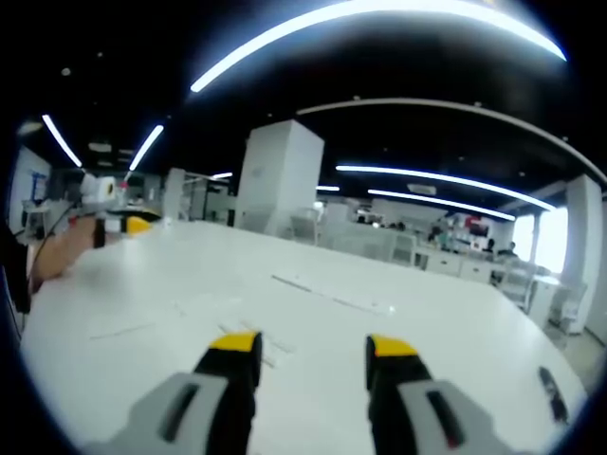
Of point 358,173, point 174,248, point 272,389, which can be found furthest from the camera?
point 358,173

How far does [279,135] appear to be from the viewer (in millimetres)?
3315

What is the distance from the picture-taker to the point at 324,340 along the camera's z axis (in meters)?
0.242

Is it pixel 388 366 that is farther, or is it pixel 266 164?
pixel 266 164

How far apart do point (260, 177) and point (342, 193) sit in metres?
3.042

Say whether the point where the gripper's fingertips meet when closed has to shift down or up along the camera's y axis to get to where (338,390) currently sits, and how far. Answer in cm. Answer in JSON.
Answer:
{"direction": "down", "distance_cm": 8.9}

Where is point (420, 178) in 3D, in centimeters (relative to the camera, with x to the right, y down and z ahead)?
(296.9, -168.0, 461.1)

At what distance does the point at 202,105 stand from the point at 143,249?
12.121 feet

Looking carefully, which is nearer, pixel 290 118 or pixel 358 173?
pixel 290 118

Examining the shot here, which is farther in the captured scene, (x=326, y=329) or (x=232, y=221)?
(x=232, y=221)

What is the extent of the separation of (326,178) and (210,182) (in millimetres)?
3449

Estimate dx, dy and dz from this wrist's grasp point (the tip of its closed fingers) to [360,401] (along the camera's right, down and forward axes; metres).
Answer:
(0.035, 0.094, 0.008)

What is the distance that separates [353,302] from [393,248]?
0.709 m

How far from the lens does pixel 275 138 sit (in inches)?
131.90

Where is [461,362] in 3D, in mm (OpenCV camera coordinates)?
(207, 167, 175)

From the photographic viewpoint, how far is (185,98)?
2305mm

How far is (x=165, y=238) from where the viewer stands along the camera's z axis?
2.194 ft

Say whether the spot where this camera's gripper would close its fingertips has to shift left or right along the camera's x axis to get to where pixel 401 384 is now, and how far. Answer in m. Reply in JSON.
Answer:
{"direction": "right", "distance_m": 0.024}

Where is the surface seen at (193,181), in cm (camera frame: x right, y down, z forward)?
(-341.8, -172.9, 489.4)

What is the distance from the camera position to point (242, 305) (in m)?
0.304

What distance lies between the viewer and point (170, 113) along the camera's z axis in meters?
2.640

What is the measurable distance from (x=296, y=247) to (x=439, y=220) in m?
4.941

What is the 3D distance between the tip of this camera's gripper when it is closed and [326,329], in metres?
0.165

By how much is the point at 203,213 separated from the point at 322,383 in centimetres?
604.8

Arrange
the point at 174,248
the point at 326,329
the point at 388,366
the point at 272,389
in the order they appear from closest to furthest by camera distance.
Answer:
the point at 388,366 < the point at 272,389 < the point at 326,329 < the point at 174,248

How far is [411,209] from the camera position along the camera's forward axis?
16.034 feet

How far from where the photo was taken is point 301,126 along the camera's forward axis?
3.421 m
